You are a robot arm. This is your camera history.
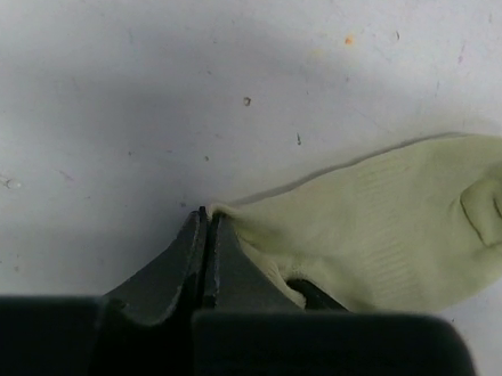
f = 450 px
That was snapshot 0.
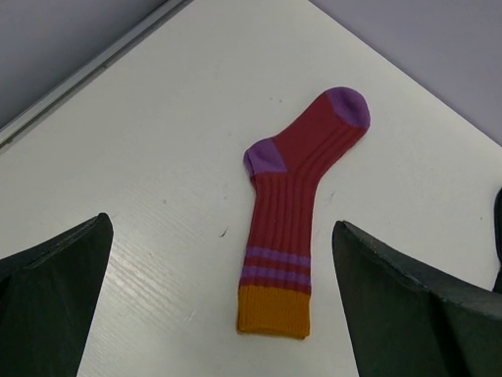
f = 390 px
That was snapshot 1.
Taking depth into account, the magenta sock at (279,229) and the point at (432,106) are 33.9 centimetres apart.
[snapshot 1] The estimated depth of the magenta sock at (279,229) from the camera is 41.6 centimetres.
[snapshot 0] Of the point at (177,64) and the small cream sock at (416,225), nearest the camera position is the point at (177,64).
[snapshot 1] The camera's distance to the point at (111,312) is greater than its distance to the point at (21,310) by 25.8 centimetres.
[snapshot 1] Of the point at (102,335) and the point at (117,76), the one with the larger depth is the point at (117,76).
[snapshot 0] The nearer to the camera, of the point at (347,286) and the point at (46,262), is the point at (46,262).
